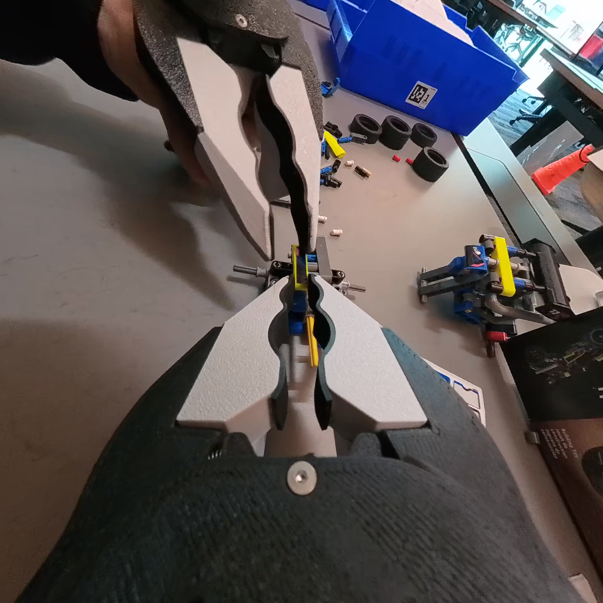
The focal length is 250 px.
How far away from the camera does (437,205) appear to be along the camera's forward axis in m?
0.329

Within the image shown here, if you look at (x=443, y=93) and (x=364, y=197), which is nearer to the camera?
(x=364, y=197)

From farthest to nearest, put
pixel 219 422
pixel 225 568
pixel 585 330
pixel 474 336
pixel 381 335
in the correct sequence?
1. pixel 474 336
2. pixel 585 330
3. pixel 381 335
4. pixel 219 422
5. pixel 225 568

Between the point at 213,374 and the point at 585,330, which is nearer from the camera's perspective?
the point at 213,374

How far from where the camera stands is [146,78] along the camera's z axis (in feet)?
0.443

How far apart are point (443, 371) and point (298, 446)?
13.4cm

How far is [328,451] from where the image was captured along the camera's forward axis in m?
0.150

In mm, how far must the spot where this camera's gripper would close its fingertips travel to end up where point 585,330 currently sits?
209

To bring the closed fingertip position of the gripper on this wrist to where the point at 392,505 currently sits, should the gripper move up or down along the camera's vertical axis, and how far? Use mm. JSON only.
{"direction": "down", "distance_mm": 52}

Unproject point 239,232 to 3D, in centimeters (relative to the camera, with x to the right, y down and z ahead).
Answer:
(-5.0, -5.5, 20.4)

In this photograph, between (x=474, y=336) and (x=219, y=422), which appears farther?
(x=474, y=336)

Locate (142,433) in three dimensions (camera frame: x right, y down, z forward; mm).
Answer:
(-38, 32, 60)

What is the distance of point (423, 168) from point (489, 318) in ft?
0.725

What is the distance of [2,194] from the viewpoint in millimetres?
156

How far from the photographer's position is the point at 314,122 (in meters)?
0.147

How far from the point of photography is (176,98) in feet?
0.361

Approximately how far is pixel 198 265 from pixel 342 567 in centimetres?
17.3

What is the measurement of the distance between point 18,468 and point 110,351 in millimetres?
55

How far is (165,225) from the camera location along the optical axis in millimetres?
184

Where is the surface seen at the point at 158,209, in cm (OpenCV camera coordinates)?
(-10.6, -6.9, 18.8)

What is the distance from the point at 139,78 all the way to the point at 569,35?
6355mm

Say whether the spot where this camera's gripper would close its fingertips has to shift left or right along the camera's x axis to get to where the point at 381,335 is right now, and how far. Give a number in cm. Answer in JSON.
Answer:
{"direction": "right", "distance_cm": 2.9}

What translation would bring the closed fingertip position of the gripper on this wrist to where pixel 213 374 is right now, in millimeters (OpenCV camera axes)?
(-26, 36, -77)

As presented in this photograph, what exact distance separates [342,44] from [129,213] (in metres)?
0.403

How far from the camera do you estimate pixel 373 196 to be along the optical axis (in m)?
0.290

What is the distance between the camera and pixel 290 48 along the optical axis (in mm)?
142

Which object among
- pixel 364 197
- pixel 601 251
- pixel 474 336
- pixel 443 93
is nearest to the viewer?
pixel 474 336
